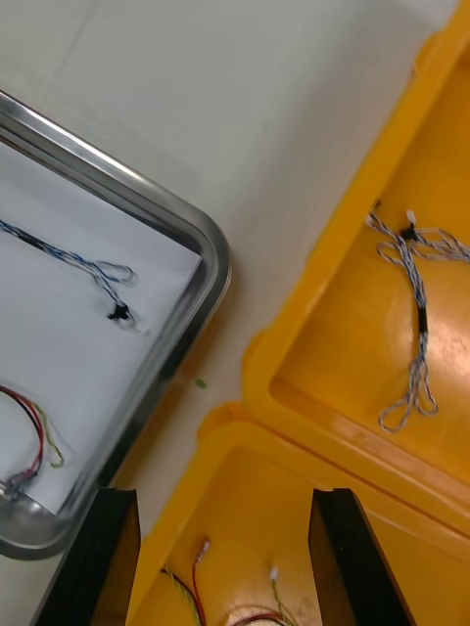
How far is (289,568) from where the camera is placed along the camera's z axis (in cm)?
29.4

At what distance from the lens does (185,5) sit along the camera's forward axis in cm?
26.3

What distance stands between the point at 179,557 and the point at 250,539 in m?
0.054

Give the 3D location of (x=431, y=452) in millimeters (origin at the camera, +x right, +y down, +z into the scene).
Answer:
(158, 108, 295)

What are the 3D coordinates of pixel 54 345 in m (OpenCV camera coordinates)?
(-0.121, 0.023, 0.270)

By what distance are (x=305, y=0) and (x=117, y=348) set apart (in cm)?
27.9

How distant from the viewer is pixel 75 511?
0.262 metres

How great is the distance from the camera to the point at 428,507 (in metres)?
0.231

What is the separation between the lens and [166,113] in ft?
0.877

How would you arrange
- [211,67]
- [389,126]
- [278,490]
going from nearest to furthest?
[389,126] < [211,67] < [278,490]

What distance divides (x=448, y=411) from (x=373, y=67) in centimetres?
26.1

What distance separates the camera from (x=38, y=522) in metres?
0.269

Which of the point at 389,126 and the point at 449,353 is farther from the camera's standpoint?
the point at 449,353

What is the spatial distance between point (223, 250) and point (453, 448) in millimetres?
235

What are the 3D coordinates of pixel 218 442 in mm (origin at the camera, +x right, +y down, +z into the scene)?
(-4, 73, 217)

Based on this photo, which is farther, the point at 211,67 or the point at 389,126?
the point at 211,67

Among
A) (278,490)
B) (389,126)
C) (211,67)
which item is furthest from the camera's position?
(278,490)

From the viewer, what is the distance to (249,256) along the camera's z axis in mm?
279

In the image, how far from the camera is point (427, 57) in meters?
0.212

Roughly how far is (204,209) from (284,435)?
16.1 cm

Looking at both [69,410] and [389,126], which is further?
[69,410]

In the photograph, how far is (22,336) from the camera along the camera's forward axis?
0.268 meters
